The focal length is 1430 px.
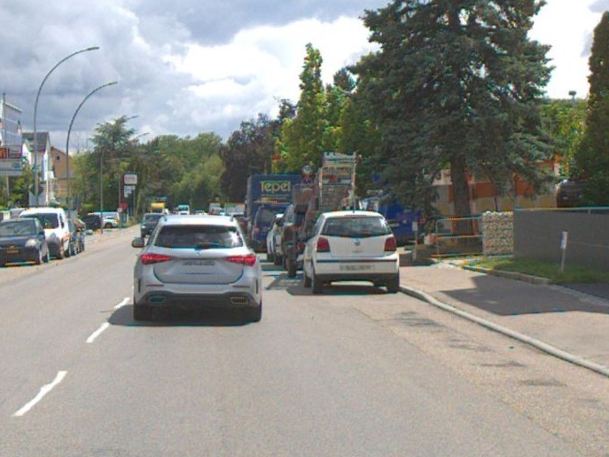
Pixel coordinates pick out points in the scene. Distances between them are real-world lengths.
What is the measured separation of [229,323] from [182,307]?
102cm

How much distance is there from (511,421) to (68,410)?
343cm

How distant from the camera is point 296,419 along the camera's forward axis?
10.9 metres

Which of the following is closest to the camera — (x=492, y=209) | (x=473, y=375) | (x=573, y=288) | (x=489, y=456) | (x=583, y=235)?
(x=489, y=456)

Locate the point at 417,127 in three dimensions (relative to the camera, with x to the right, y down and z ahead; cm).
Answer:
(324, -279, 4142)

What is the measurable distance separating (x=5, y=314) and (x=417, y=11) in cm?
2401

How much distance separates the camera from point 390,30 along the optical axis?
41.4m

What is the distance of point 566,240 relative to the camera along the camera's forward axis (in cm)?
2638

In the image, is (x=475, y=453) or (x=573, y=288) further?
(x=573, y=288)

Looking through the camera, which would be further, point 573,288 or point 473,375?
point 573,288

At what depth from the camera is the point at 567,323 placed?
19.0m

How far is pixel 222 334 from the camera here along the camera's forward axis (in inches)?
728

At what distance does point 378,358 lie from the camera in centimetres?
1537

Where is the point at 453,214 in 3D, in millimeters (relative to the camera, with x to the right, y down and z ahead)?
(4530, -416, 44111)

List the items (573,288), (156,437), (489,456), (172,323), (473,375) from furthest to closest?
1. (573,288)
2. (172,323)
3. (473,375)
4. (156,437)
5. (489,456)

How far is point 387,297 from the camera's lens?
85.3 feet

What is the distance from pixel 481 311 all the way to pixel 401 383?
8.74 meters

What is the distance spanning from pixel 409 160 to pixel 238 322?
70.3 feet

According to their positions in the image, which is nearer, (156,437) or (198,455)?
(198,455)

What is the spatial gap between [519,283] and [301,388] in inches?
568

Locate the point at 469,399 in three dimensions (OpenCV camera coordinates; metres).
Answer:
(1.36, 1.35, 11.97)

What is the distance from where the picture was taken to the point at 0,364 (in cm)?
1486

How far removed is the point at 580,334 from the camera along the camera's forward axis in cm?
1758
